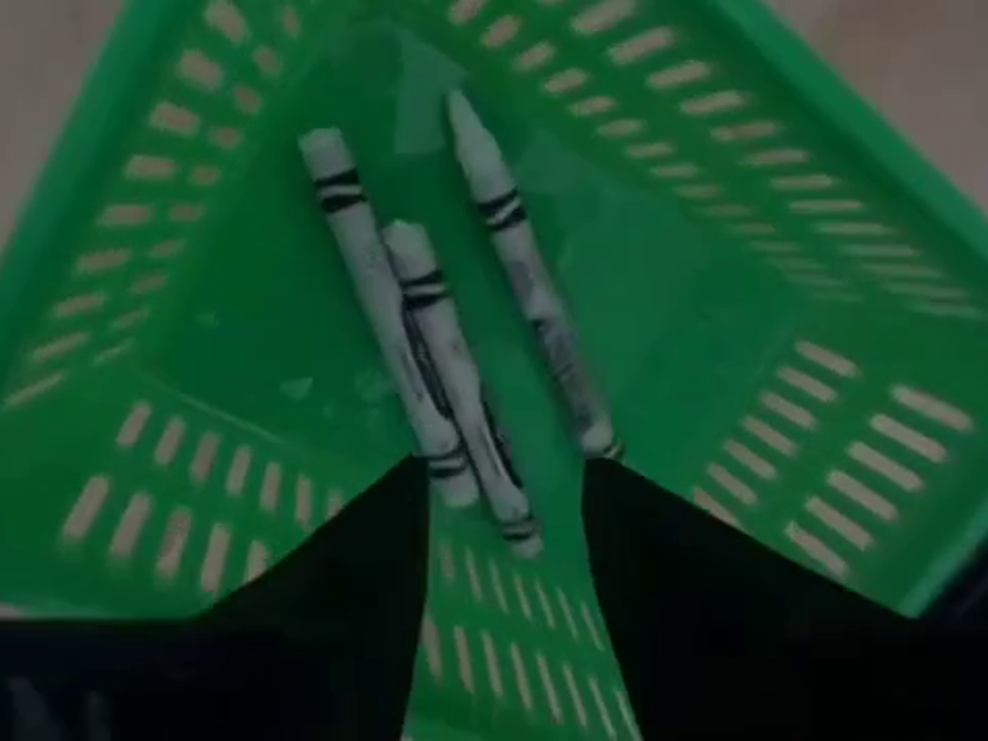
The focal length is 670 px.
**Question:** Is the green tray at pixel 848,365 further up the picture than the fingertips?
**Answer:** yes

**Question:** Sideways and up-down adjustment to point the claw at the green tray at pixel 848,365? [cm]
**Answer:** right by 7.3 cm, up by 0.9 cm

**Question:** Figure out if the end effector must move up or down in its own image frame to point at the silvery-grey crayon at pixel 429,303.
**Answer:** up

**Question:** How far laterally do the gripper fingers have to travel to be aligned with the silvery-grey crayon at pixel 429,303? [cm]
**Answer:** left by 1.4 cm

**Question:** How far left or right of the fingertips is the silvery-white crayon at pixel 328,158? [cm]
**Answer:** left by 3.2 cm

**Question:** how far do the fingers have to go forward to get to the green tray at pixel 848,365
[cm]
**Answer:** about 3.6 cm

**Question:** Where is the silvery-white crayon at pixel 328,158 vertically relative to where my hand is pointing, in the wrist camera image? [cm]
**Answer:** up by 5.1 cm

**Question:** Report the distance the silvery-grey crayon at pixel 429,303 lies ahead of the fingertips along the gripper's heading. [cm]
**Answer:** about 3.3 cm

